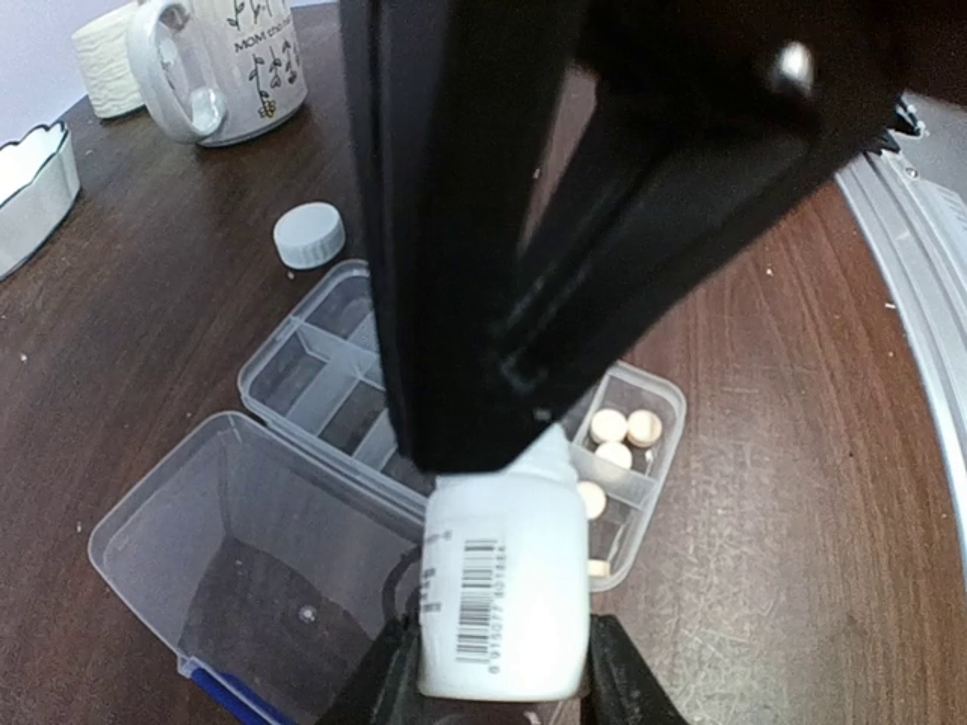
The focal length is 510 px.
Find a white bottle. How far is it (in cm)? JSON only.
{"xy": [505, 597], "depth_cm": 7.7}
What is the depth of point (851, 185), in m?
0.246
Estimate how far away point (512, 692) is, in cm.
6.9
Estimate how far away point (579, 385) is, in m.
0.062
